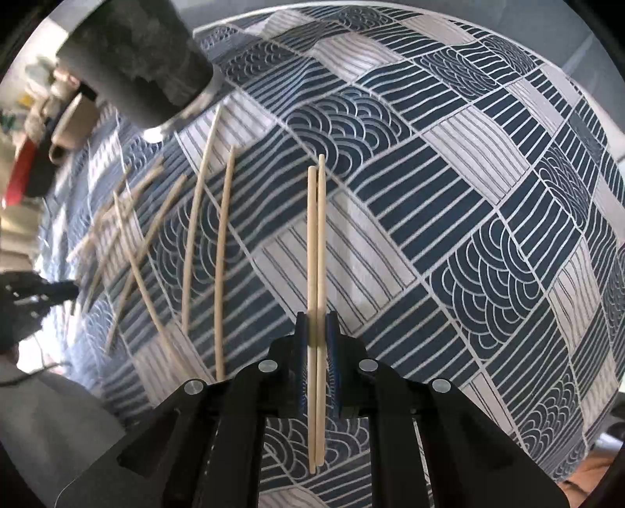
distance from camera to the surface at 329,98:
6.3 in
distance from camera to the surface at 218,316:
5.7 in
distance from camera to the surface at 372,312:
5.2 in
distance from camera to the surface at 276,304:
5.6 in
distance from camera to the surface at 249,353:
5.5 in
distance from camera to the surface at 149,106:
5.9 in
